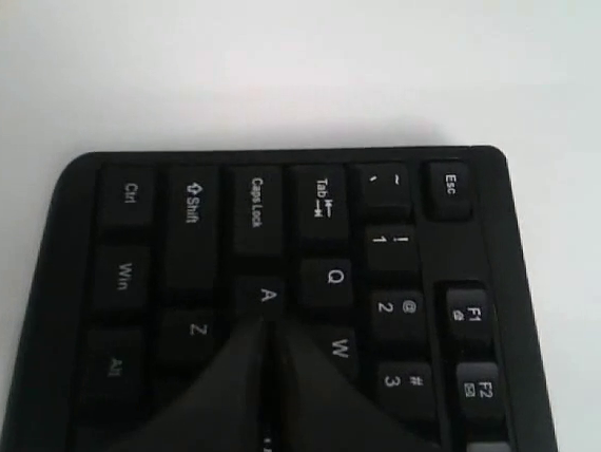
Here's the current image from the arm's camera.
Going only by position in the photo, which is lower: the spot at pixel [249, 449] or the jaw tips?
the spot at pixel [249, 449]
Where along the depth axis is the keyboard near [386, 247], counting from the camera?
5.9 in
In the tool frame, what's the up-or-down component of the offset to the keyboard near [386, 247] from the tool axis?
up: 0.7 in
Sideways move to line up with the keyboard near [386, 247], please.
right: 1.3 in
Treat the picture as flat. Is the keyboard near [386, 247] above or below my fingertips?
above
